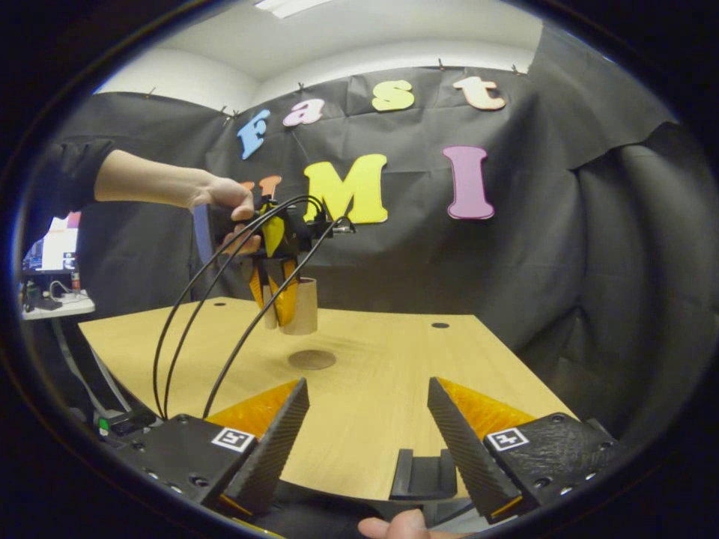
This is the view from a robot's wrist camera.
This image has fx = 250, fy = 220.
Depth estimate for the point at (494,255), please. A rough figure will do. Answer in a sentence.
Relative to the camera, the point at (494,255) sits at a depth of 70 centimeters.
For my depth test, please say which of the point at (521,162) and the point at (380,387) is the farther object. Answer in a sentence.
Of the point at (521,162) and the point at (380,387), the camera is farther from the point at (521,162).
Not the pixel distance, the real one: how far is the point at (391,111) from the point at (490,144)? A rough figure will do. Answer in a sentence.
distance from the point at (391,111) to the point at (490,144) is roughly 49 centimeters
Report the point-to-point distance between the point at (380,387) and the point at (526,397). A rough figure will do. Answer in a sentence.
distance from the point at (380,387) to the point at (526,397) is roughly 22 centimeters
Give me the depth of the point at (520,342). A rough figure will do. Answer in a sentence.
The distance from the camera to the point at (520,342) comes out to 66 centimeters.
